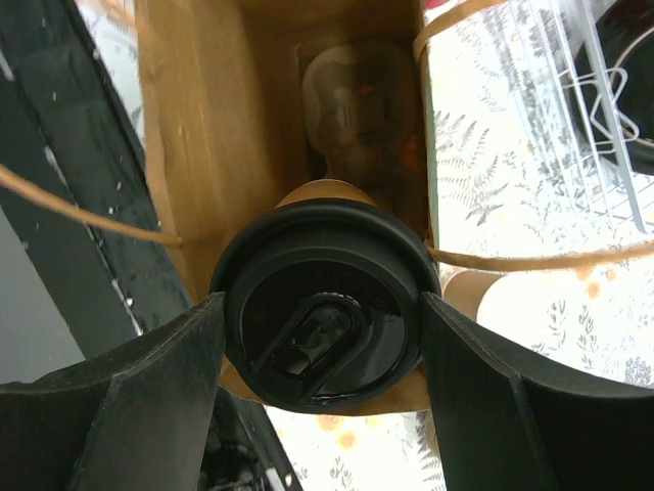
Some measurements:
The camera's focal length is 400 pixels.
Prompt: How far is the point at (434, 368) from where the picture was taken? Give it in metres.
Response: The depth is 0.12 metres.

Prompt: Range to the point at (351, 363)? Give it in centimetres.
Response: Roughly 14 centimetres from the viewpoint.

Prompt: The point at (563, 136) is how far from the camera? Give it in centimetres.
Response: 52 centimetres.

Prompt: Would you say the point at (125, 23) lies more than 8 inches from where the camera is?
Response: Yes

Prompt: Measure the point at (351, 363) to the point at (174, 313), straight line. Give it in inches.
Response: Best guess: 12 inches.

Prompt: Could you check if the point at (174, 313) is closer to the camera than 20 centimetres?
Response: No

